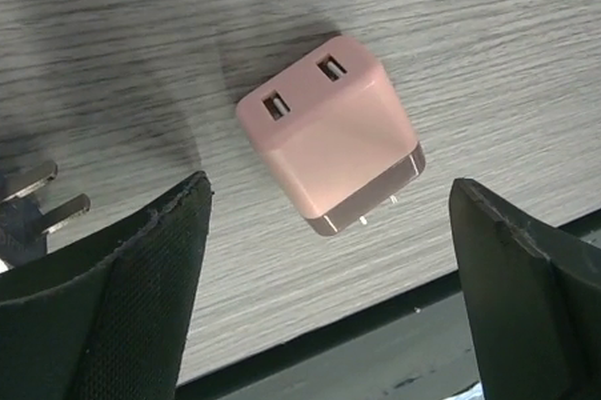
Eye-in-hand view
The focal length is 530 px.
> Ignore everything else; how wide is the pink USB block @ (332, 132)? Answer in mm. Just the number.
38
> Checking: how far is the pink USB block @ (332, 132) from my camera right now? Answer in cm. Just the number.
13.4
